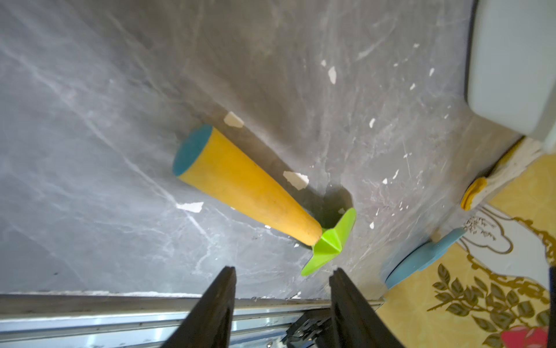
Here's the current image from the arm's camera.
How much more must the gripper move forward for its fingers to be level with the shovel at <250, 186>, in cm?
roughly 1.5 centimeters
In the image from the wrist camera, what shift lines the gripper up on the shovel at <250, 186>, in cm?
left: 1.3 centimeters and up: 4.0 centimeters
